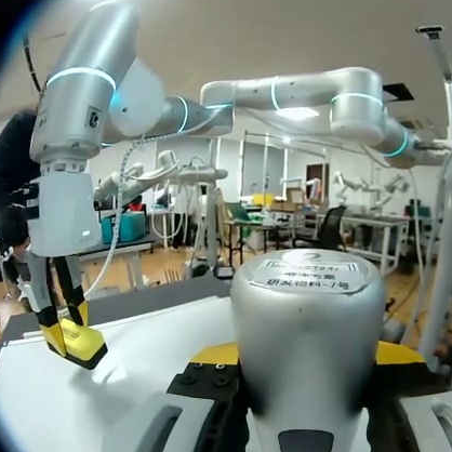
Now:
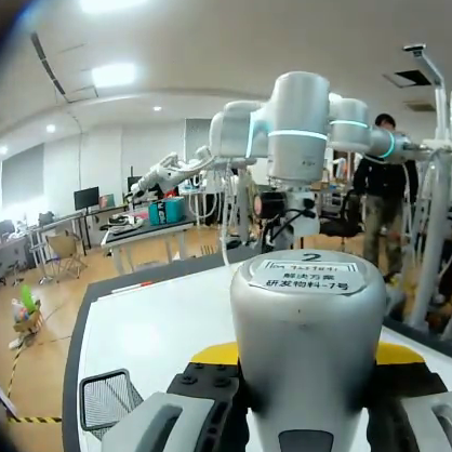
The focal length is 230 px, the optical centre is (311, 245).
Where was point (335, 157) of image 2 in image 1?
[309, 177]
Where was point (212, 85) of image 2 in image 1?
[186, 96]
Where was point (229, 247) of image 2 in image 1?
[196, 272]
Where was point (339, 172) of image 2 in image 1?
[313, 193]
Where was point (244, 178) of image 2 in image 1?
[214, 195]
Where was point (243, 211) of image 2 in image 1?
[211, 232]
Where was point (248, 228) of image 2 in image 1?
[216, 252]
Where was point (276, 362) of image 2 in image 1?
on the gripper
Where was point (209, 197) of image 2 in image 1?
[176, 217]
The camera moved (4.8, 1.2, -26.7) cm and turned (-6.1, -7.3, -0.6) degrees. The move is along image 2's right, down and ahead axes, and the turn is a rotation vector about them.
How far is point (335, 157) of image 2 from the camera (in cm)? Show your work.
In image 1: (309, 177)
Lens distortion: too large to triangulate
Depth by eye ~ 579.1 cm
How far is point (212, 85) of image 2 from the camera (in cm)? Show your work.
In image 1: (186, 96)
Lens distortion: too large to triangulate
Depth by eye ~ 285.2 cm
